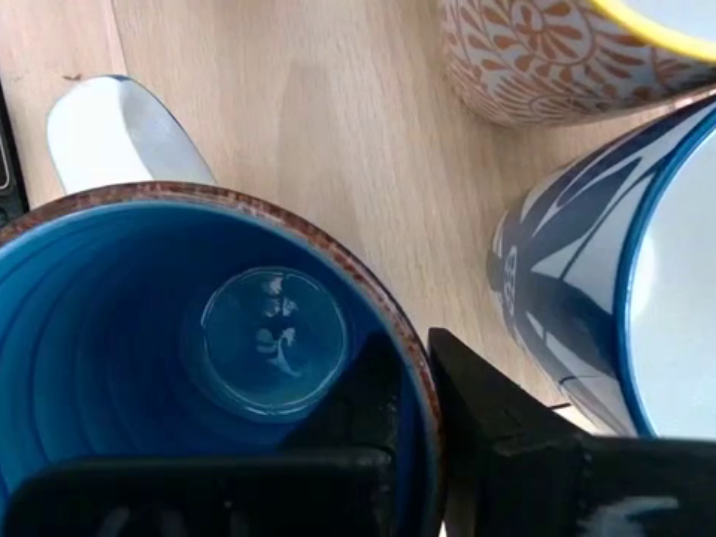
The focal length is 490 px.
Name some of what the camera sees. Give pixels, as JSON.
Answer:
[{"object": "blue-and-white mug", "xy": [685, 299]}]

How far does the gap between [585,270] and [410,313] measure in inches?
5.03

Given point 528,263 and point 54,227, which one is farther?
point 528,263

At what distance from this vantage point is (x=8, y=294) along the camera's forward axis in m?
0.095

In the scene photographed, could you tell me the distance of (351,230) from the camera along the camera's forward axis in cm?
21.3

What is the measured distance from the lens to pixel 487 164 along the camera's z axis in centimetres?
20.0

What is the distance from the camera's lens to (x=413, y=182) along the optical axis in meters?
0.204

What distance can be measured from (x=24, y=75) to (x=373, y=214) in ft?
0.554

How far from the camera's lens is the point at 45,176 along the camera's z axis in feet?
0.726

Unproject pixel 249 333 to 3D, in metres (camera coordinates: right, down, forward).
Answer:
(-0.034, 0.021, 0.155)

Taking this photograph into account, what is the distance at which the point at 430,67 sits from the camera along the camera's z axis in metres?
0.206

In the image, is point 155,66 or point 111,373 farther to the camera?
point 155,66

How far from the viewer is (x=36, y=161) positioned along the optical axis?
22.1 centimetres

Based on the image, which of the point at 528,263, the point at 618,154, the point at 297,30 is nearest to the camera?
the point at 618,154

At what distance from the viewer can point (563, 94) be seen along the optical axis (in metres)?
0.118

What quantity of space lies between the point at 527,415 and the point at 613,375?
24mm

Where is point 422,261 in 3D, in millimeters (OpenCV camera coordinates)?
(28, -3, 208)

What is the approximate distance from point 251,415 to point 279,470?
0.127m
